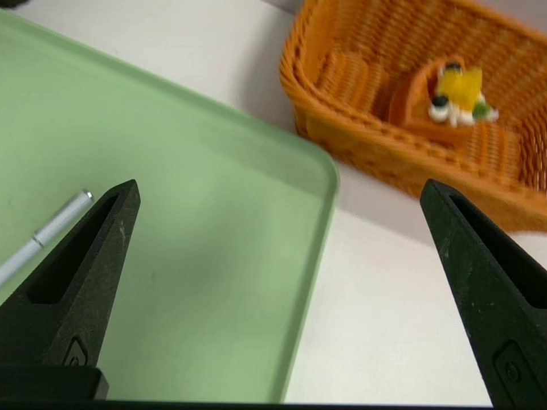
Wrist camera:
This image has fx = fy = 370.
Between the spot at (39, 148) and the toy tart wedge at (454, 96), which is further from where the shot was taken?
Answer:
The toy tart wedge at (454, 96)
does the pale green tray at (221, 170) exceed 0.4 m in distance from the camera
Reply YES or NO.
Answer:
NO
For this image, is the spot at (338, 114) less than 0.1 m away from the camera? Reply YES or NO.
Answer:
NO
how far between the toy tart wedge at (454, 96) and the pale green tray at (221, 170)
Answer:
0.200 m
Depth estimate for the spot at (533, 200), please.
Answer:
0.266 m
